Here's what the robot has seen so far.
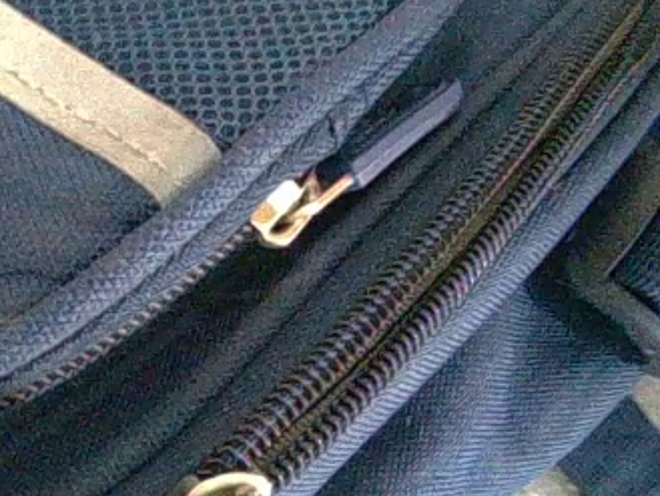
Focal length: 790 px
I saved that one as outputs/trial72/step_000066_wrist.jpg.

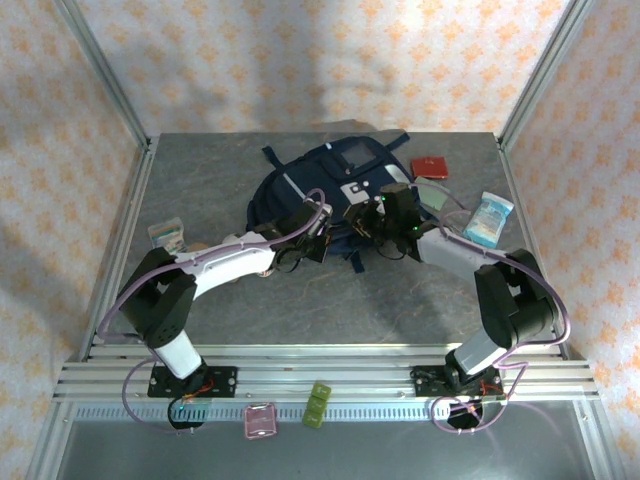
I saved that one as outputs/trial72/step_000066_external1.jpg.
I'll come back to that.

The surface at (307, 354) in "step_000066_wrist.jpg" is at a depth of 9.9 cm.
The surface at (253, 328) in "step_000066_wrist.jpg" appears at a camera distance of 10.6 cm.
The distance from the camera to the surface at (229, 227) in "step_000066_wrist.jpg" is 9.9 cm.
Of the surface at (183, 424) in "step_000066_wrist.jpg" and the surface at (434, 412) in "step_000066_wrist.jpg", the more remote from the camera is the surface at (434, 412) in "step_000066_wrist.jpg".
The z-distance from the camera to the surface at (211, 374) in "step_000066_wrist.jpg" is 10.1 cm.
